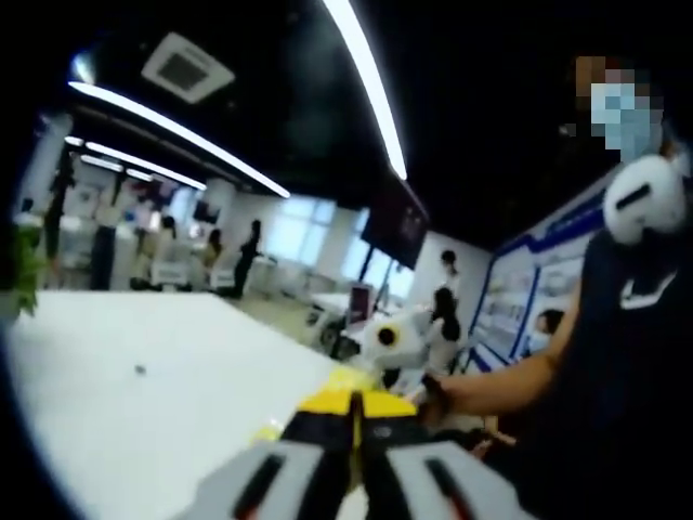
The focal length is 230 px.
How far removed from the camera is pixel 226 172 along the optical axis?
4253mm

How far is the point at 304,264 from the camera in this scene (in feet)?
15.196

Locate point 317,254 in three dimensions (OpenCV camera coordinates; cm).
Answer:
(-81.3, -55.6, 469.5)

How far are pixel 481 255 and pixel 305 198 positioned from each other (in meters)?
3.984

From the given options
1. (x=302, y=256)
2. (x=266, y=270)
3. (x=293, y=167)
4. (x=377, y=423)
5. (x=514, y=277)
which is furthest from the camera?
(x=302, y=256)

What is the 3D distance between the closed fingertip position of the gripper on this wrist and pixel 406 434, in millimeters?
66

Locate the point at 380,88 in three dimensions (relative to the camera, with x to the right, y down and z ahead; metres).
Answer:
(0.180, -1.455, 1.255)

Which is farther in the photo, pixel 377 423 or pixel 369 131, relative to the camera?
pixel 369 131

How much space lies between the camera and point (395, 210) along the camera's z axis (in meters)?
0.973

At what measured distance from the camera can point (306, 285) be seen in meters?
4.561

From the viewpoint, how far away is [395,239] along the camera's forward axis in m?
1.049

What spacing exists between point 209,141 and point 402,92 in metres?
3.245

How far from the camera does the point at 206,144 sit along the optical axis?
268.7 centimetres

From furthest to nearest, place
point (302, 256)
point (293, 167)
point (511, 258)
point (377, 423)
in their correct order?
point (302, 256) → point (293, 167) → point (511, 258) → point (377, 423)

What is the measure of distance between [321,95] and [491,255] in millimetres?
4042

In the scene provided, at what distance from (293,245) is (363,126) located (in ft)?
10.085

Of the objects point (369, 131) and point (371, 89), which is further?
point (369, 131)

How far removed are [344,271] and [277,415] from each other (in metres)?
4.119

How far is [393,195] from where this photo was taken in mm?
922

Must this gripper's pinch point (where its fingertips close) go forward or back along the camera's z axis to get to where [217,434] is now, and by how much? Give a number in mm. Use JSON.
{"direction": "forward", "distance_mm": 190}

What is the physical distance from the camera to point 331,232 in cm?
470.0

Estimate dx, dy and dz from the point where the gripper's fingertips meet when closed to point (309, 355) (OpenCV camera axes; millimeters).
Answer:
(-193, 259, 765)

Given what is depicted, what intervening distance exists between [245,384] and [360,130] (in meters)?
2.954

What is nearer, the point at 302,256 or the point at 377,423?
the point at 377,423

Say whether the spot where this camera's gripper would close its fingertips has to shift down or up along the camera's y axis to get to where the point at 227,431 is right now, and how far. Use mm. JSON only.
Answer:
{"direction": "down", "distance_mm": 263}

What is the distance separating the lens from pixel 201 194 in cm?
450.6

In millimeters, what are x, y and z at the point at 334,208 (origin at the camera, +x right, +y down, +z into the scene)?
(-491, -1562, 4749)
